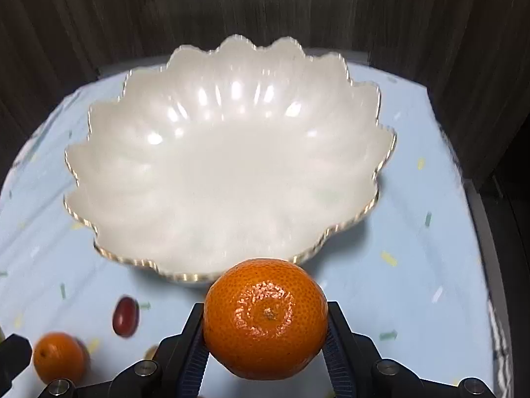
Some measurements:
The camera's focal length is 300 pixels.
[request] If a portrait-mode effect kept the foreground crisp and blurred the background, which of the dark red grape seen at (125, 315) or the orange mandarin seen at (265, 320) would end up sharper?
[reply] the orange mandarin
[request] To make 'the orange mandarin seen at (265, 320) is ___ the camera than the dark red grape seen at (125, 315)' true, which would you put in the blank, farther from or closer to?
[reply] closer to
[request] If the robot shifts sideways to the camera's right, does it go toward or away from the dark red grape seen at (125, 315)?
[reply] away from
